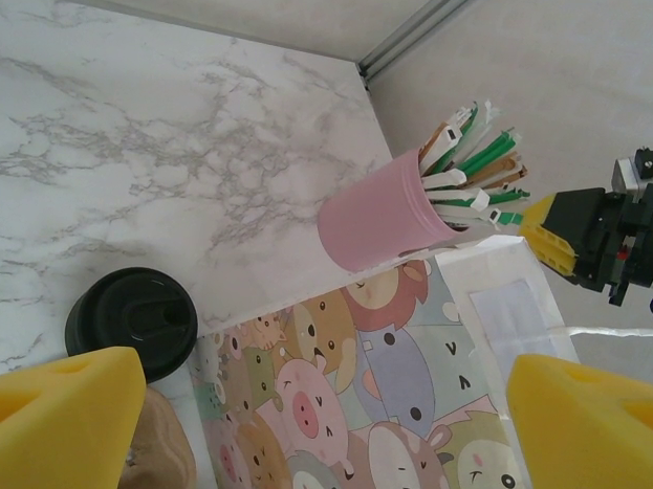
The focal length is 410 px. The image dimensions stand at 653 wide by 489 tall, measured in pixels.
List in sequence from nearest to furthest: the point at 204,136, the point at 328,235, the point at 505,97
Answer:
the point at 204,136 < the point at 328,235 < the point at 505,97

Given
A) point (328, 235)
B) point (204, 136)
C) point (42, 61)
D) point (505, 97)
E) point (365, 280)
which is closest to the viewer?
point (365, 280)

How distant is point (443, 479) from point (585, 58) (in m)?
0.588

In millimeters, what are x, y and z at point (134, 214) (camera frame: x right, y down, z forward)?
(-174, -28, 369)

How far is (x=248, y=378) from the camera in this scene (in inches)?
11.21

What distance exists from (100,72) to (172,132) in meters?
0.083

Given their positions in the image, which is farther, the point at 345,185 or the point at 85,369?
the point at 345,185

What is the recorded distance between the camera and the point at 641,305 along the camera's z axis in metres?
0.553

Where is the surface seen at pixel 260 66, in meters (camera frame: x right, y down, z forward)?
(-0.088, -0.238, 0.544)

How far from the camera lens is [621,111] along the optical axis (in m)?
0.533

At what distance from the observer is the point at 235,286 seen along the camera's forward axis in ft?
1.363

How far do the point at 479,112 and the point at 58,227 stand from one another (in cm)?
40.4

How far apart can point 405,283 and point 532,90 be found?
54.3cm

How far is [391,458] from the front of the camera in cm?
20.2

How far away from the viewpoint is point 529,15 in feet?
1.911

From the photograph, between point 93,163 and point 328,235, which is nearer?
point 93,163

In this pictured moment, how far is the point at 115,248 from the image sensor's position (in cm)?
34.9

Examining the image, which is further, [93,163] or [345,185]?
[345,185]

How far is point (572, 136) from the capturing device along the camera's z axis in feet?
1.884

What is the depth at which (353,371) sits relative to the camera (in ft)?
0.704

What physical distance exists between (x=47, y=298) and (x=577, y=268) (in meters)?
0.435

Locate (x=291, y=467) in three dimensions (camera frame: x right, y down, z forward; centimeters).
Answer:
(-2.2, 14.2, 25.9)
